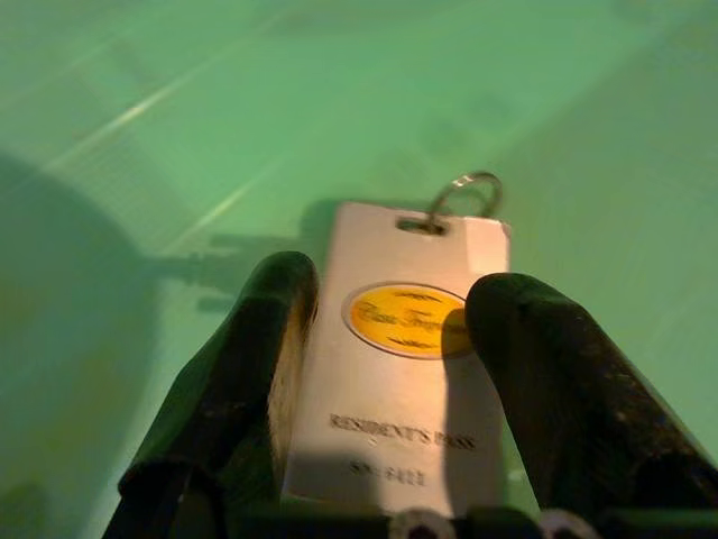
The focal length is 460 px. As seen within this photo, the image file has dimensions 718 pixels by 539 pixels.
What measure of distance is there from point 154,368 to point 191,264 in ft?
0.104

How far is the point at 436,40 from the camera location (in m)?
0.176

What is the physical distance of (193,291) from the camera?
132 millimetres

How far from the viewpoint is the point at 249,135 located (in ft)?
0.507

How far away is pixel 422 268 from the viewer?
0.111 metres

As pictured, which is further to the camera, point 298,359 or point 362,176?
point 362,176

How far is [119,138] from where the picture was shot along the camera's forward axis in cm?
15.2

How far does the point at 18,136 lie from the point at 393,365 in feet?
0.479

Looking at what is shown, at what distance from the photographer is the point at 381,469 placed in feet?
0.286

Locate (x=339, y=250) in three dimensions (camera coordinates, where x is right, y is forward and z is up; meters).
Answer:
(-0.005, 0.112, 0.003)

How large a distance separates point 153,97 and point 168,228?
0.177 ft

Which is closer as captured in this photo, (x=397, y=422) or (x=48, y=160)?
(x=397, y=422)

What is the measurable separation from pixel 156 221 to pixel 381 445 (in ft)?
0.317

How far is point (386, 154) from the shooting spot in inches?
6.05

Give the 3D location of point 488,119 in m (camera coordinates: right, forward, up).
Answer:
(0.046, 0.162, 0.052)

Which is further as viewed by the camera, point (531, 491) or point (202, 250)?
point (202, 250)

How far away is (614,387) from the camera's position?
0.061 metres
